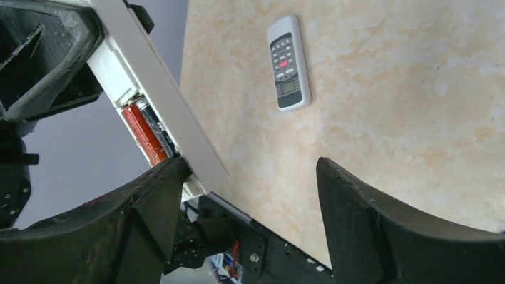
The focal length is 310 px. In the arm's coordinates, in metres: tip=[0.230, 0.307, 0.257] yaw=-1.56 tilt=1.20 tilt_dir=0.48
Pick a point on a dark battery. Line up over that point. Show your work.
Dark battery: pixel (143, 105)
Going straight down, the gripper lands at: (435, 159)
Offset right in the picture ~ -0.032 m
Offset up in the picture ~ 0.027 m
Picture right, in the arm's axes = (cos(yaw), sin(yaw)) = (cos(-1.56), sin(-1.56)) = (0.011, -1.000)
Picture up, in the arm's axes = (-sin(yaw), cos(yaw)) = (1.000, 0.011)
Move = offset right * picture right + offset up * picture up = -0.032 * (0.011, -1.000) + 0.027 * (1.000, 0.011) = (0.027, 0.032) m
Target = tip + move = (0.230, 0.307) + (0.027, 0.032) = (0.257, 0.339) m
Distance to move = sqrt(0.027**2 + 0.032**2) = 0.042 m
Lined up before moving (within 0.02 m)? 0.042 >= 0.02, so no
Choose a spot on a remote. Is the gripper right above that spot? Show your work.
Remote: pixel (290, 75)
Going straight down, the gripper lands at: (435, 159)
Offset right in the picture ~ -0.171 m
Offset up in the picture ~ 0.114 m
Picture right, in the arm's axes = (cos(yaw), sin(yaw)) = (cos(-1.56), sin(-1.56)) = (0.011, -1.000)
Picture up, in the arm's axes = (-sin(yaw), cos(yaw)) = (1.000, 0.011)
Move = offset right * picture right + offset up * picture up = -0.171 * (0.011, -1.000) + 0.114 * (1.000, 0.011) = (0.112, 0.172) m
Target = tip + move = (0.230, 0.307) + (0.112, 0.172) = (0.342, 0.479) m
Distance to move = sqrt(0.112**2 + 0.172**2) = 0.205 m
Lined up (within 0.02 m)? 0.205 >= 0.02, so no
